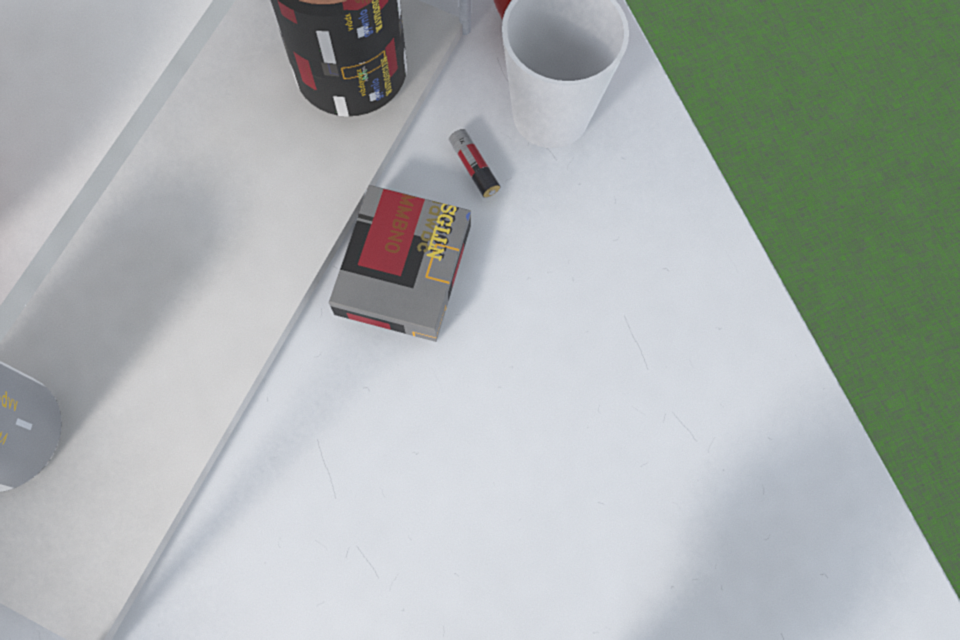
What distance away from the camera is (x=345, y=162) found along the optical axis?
603 mm

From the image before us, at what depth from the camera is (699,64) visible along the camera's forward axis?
60.98 inches

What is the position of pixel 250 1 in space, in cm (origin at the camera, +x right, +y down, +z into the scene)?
(-16.9, -23.4, 64.3)

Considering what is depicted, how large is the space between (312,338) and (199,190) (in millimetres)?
130

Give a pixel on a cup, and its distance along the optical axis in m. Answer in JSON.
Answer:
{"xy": [560, 55], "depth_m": 0.609}

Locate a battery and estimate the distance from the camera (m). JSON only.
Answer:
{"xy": [474, 163], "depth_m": 0.602}

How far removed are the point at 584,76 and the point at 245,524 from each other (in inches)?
14.78

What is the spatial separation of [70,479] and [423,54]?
370 mm

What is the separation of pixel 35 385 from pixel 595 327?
13.77 inches

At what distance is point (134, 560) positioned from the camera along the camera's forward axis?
1.705 ft

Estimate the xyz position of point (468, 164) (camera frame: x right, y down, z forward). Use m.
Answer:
(-0.008, -0.107, 0.604)

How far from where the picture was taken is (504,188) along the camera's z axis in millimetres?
612

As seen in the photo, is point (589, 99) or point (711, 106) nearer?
point (589, 99)

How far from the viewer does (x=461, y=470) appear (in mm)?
551

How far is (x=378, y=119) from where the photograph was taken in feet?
2.014

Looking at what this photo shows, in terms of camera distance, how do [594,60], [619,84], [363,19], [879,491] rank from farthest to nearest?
[619,84] → [594,60] → [879,491] → [363,19]

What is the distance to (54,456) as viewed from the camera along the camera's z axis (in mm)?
538

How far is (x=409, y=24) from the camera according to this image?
63.8 centimetres

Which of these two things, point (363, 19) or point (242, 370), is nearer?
point (363, 19)
